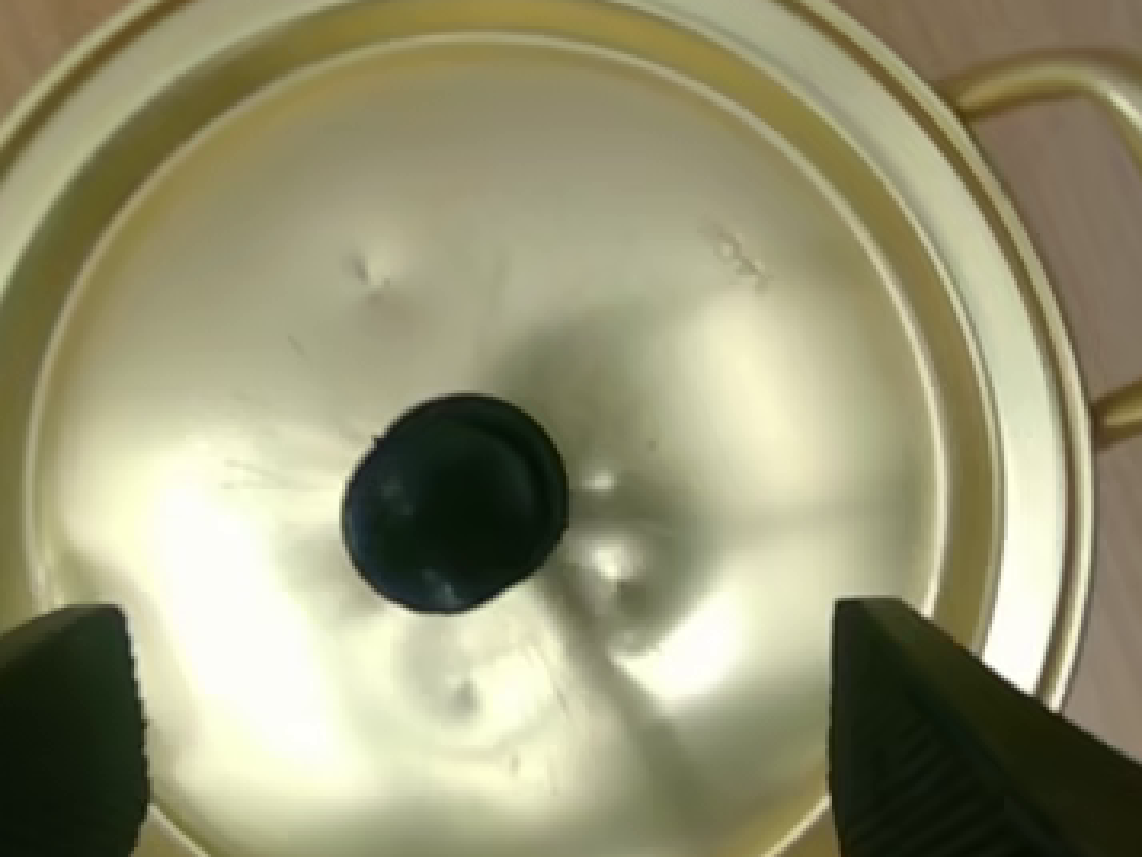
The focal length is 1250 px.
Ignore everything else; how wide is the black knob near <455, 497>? around 2.9 centimetres
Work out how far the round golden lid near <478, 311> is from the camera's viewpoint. around 18.0 centimetres
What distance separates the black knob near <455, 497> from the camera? around 14.9 centimetres
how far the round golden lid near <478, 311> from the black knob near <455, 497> around 3.8 centimetres
